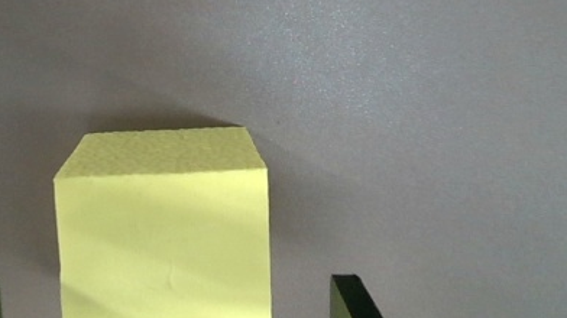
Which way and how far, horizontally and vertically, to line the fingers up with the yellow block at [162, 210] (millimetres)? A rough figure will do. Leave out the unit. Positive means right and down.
(-1, -25)
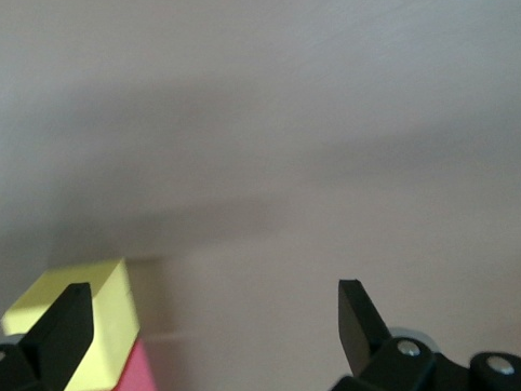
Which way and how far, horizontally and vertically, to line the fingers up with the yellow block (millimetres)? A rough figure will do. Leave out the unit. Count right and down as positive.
(-81, +101)
